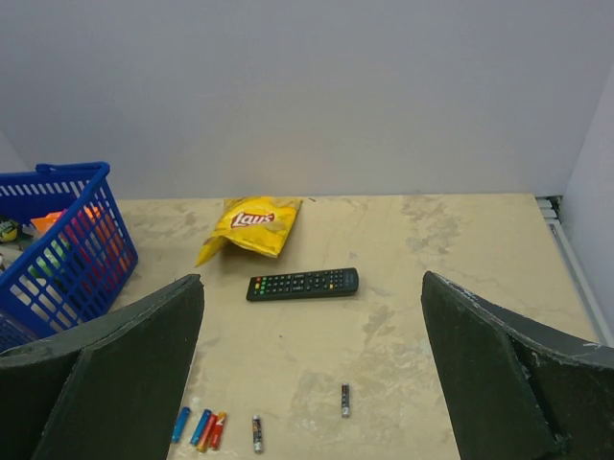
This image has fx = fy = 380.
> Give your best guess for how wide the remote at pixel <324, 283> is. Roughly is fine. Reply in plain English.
The estimated width of the remote at pixel <324, 283> is 2 inches.
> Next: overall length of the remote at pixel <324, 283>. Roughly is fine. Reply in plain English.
The actual length of the remote at pixel <324, 283> is close to 7 inches.
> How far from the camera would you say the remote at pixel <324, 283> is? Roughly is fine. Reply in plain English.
The photo places the remote at pixel <324, 283> at a depth of 24 inches.
